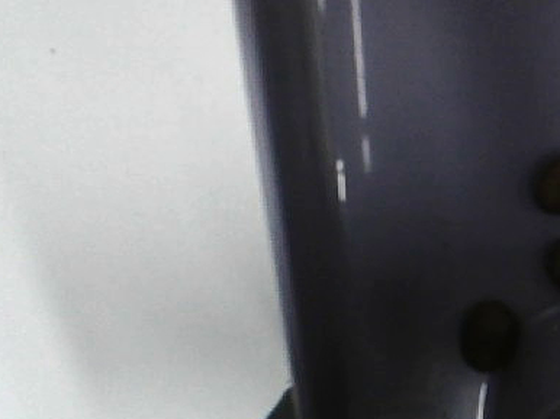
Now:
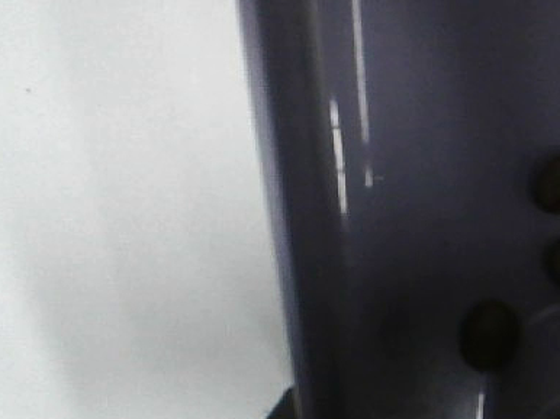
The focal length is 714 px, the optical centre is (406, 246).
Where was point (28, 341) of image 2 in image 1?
[40, 330]
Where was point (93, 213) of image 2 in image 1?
[104, 205]
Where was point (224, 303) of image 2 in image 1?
[233, 296]
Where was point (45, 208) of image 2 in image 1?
[57, 199]
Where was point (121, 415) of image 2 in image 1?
[130, 405]
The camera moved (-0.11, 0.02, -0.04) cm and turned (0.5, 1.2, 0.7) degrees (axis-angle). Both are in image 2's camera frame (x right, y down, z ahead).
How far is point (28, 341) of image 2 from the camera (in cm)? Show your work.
Same point in image 1: (40, 330)
Lens distortion: small
Corrected for the turn = (40, 330) rotated by (-0.5, -1.2, -0.7) degrees = (22, 342)
Shift in x = 22 - 28 = -6 px, too small to triangulate
Depth by eye ≈ 14.4 cm
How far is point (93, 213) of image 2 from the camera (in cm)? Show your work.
Same point in image 1: (104, 205)
Lens distortion: small
Corrected for the turn = (104, 205) rotated by (-0.5, -1.2, -0.7) degrees = (86, 215)
Shift in x = 86 - 93 = -7 px, too small to triangulate
Depth by eye ≈ 13.2 cm
